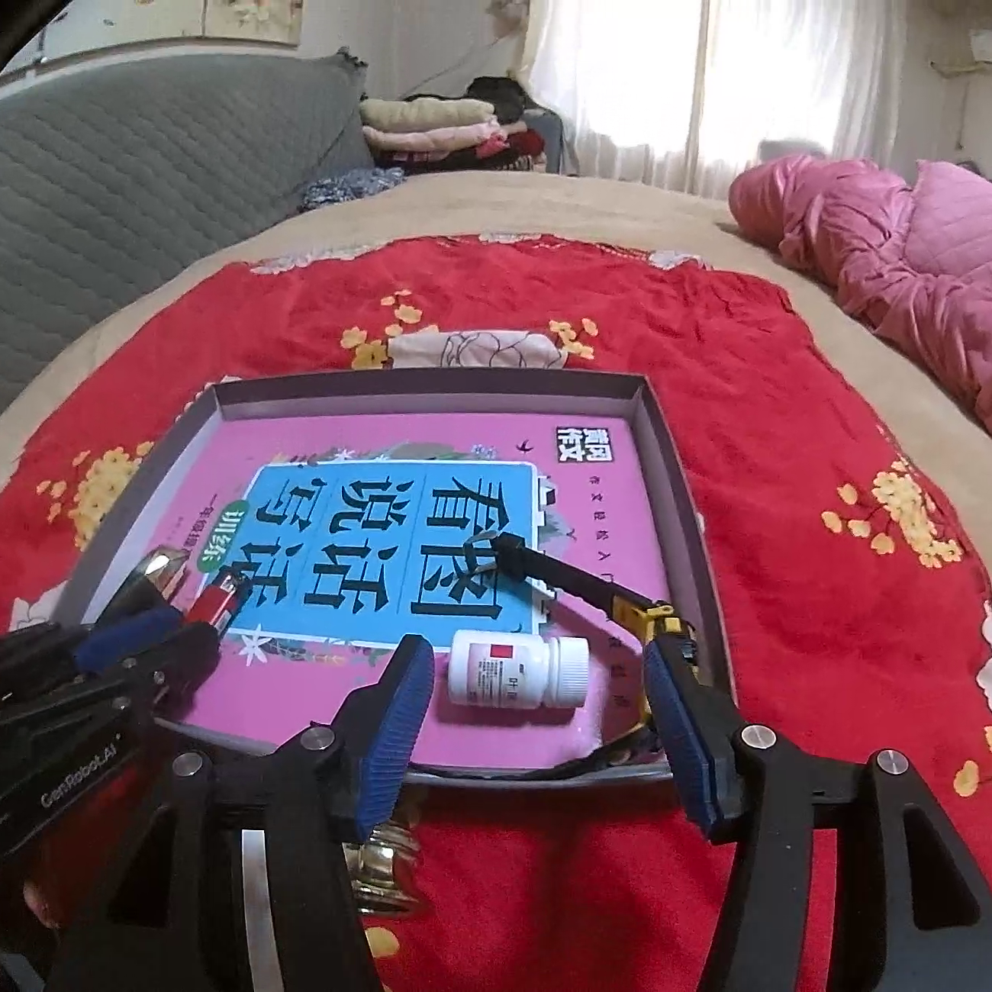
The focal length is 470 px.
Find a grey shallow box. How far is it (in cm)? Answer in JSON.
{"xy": [396, 391], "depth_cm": 28.0}
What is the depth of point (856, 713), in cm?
16.3
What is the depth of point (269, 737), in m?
0.145
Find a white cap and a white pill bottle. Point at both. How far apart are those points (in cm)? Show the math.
White cap: pixel (570, 680), depth ≈ 14.8 cm
White pill bottle: pixel (494, 669), depth ≈ 14.6 cm
Gap in the image plane ≈ 2.5 cm
Depth gap = 14.8 - 14.6 = 0.2 cm
Total distance = √(gap in the image plane² + depth gap²) = √(2.5² + 0.2²) = 2.5 cm
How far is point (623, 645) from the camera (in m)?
0.183
